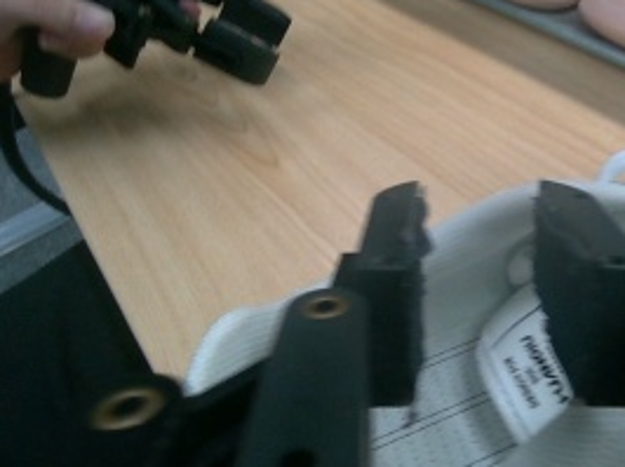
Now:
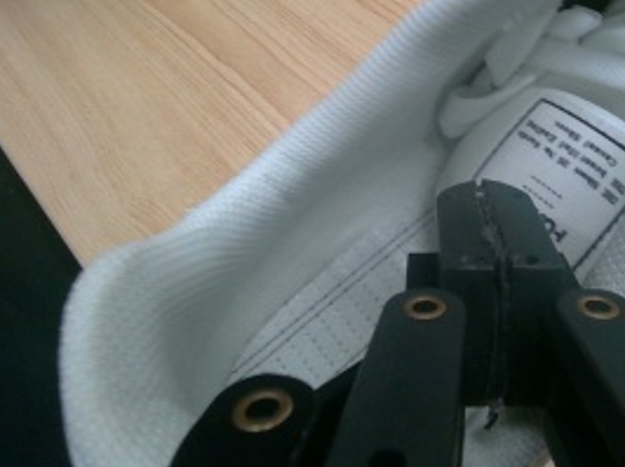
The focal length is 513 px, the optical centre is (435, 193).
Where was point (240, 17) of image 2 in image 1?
[333, 190]
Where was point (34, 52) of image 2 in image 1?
[154, 218]
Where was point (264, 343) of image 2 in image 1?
out of view
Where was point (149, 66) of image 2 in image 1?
[252, 235]
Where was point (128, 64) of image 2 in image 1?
[234, 232]
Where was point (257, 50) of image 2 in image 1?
[348, 223]
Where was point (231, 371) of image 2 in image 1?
out of view
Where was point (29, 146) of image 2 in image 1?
[145, 310]
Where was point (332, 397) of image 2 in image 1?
on the gripper
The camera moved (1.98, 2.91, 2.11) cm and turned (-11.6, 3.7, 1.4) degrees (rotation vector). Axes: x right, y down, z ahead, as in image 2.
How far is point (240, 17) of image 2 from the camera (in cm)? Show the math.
In image 1: (333, 190)
Lens distortion: small
Corrected for the turn = (333, 190) rotated by (11.6, -3.7, -1.4) degrees = (294, 87)
Shift in y = 87 − 17 = 70 px
Pixels from centre = 87 − 193 = -106 px
Depth = (focal length × move down − pixels from centre × move ahead) / shift = (513 × 2.91 − (-106) × 2.11) / 70 = (1492.83 − (-223.66)) / 70 = 1716.49 / 70 = 24.5 cm
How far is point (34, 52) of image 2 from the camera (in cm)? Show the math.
In image 1: (154, 218)
Lens distortion: small
Corrected for the turn = (154, 218) rotated by (11.6, -3.7, -1.4) degrees = (106, 120)
Shift in x = 106 − 34 = 72 px
Pixels from centre = 106 − 435 = -329 px
Depth = (focal length × move right − pixels from centre × move ahead) / shift = (513 × 1.98 − (-329) × 2.11) / 72 = (1015.74 − (-694.19)) / 72 = 1709.93 / 72 = 23.7 cm
